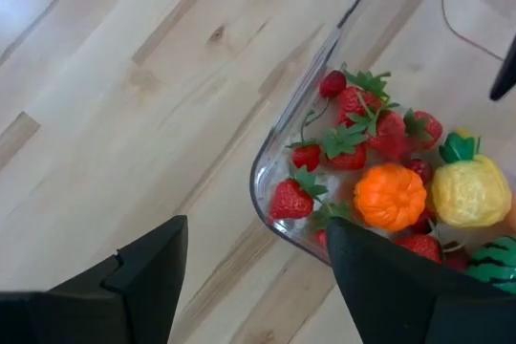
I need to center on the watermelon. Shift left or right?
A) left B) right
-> B
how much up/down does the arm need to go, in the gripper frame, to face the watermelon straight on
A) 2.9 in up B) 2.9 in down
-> B
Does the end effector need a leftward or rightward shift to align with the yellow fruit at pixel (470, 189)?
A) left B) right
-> B
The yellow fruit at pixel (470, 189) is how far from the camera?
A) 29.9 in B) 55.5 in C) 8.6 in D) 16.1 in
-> C
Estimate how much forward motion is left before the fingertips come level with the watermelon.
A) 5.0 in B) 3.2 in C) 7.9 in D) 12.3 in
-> B
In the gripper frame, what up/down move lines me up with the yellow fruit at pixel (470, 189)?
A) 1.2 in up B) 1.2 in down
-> B
